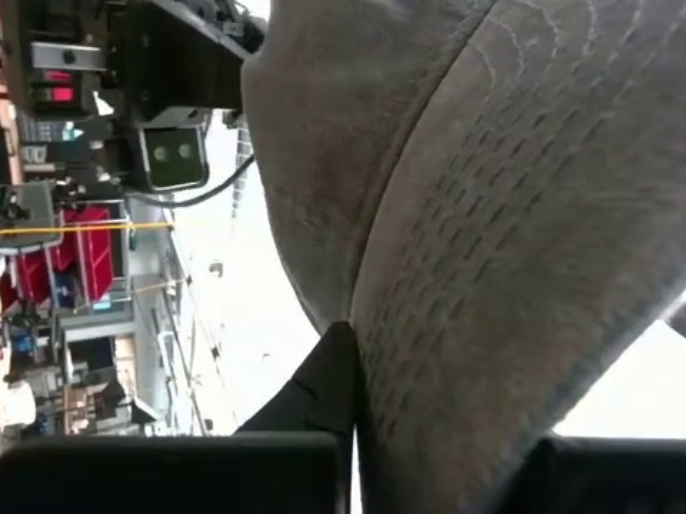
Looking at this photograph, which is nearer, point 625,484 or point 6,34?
point 625,484

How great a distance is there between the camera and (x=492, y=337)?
0.068m

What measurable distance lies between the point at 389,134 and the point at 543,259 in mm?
58

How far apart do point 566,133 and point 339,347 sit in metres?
0.052

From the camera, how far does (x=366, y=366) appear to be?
0.086 meters

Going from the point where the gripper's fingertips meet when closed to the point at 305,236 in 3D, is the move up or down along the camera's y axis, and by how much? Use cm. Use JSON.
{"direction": "up", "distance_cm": 2.5}

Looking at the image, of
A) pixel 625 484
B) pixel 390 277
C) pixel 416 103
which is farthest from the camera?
pixel 416 103

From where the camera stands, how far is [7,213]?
2.547m

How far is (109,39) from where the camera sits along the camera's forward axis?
8.00 inches

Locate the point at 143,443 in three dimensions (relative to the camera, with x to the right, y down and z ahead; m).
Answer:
(-0.015, 0.014, 0.034)

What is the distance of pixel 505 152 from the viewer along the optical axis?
0.256 feet

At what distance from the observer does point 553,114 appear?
0.244 ft

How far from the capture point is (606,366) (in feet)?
0.195

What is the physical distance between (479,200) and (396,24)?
62 mm

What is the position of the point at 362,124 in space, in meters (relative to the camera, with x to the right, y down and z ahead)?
(0.005, -0.034, 0.118)

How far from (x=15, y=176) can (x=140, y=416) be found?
3.540 meters

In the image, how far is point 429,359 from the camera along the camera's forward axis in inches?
2.94

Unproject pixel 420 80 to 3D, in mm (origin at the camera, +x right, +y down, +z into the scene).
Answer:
(18, -41, 109)

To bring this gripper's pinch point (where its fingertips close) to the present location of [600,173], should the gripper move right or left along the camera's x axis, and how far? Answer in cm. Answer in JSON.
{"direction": "right", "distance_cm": 3.2}

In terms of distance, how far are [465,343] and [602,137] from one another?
35mm

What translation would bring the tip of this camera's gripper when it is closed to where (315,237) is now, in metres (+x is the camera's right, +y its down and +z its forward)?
(-0.011, -0.025, 0.020)

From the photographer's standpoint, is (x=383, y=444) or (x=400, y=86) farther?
(x=400, y=86)

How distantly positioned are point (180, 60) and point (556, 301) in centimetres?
20.6

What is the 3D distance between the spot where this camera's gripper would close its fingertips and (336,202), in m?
0.037

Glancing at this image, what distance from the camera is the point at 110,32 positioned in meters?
0.201

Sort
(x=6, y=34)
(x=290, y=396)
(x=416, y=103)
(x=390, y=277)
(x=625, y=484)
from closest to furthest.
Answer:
(x=625, y=484), (x=290, y=396), (x=390, y=277), (x=416, y=103), (x=6, y=34)

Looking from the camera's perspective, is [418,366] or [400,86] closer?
[418,366]
